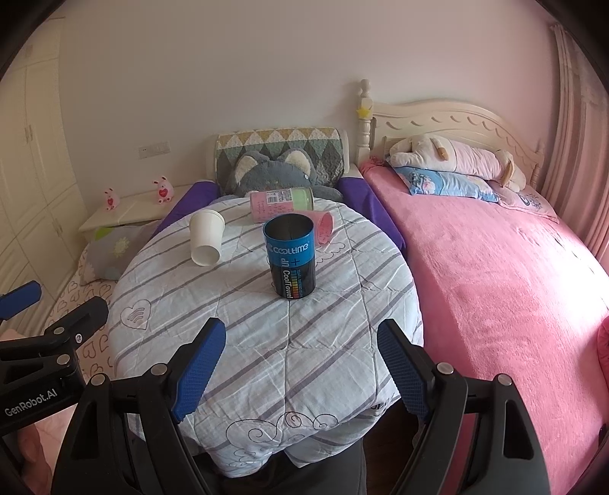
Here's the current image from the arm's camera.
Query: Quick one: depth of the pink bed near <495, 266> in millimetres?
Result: 589 millimetres or so.
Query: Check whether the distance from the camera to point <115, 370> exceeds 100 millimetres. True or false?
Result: true
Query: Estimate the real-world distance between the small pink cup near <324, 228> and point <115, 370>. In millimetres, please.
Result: 444 millimetres or so.
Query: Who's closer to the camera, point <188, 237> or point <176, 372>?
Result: Point <176, 372>, it seems.
